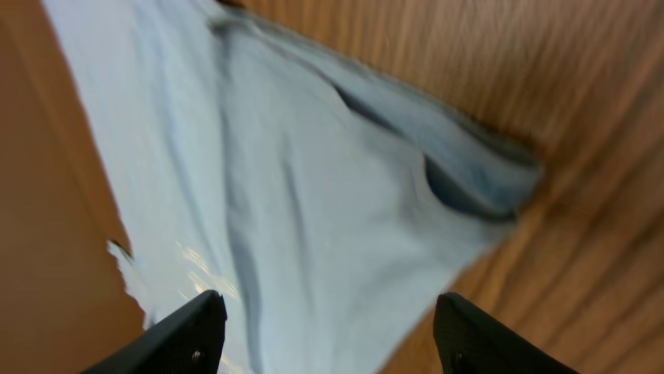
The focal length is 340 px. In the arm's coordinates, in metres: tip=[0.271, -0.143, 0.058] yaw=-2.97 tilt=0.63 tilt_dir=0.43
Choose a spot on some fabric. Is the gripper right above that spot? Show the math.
Fabric: at (316, 193)
Going straight down, the gripper lands at: (423, 197)
Offset right in the picture ≈ -0.057 m
Offset up in the picture ≈ -0.023 m
Picture right, in the arm's axes = (cos(yaw), sin(yaw)) = (cos(-2.97), sin(-2.97)) = (-0.985, -0.171)
Picture up, in the arm's axes = (-sin(yaw), cos(yaw)) = (0.171, -0.985)
Move = offset right · picture right + offset up · picture up = -0.057 · (-0.985, -0.171) + (-0.023) · (0.171, -0.985) = (0.052, 0.032) m
New position = tip + move = (0.271, -0.143) + (0.052, 0.032) = (0.323, -0.111) m
Length of the move = √(0.052² + 0.032²) = 0.061 m
Lined up (within 0.02 m)? 0.061 ≥ 0.02, so no
